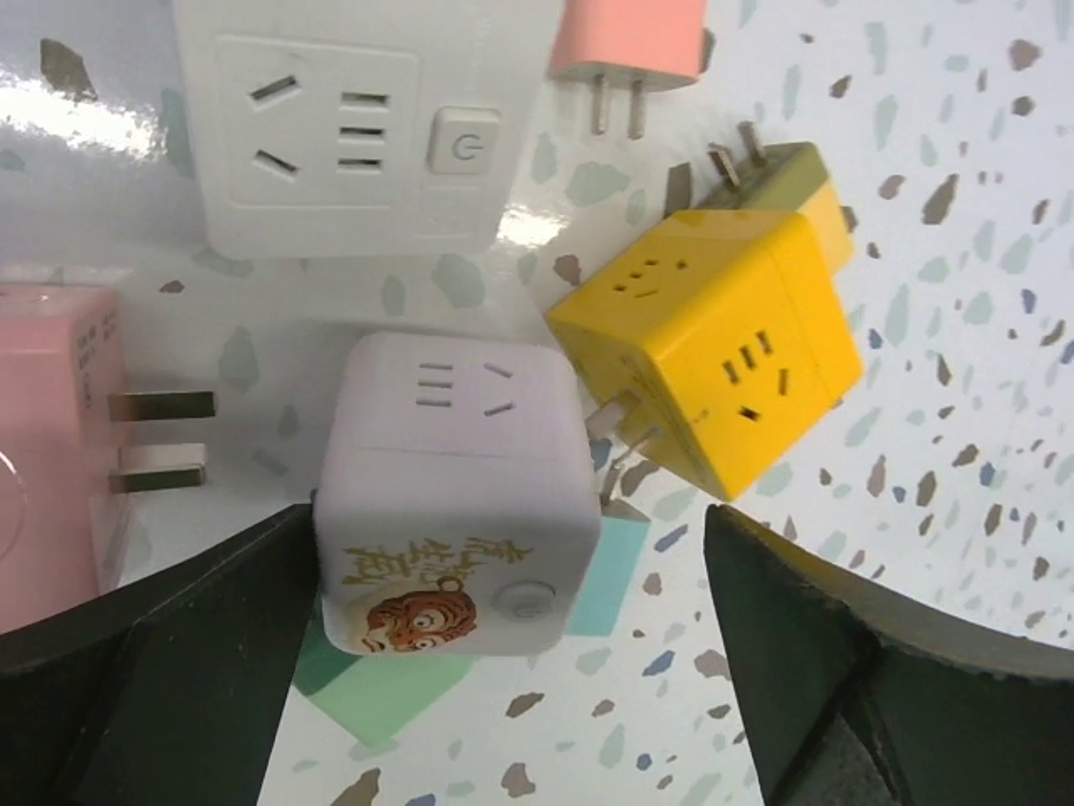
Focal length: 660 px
How far away does the white cube-shaped plug adapter at (457, 511) sit from the point where this was shot, in centimeters? Digits only. 11
Hey, how wide's the white cube-shaped plug adapter at (457, 511), in centimeters? Digits only. 5
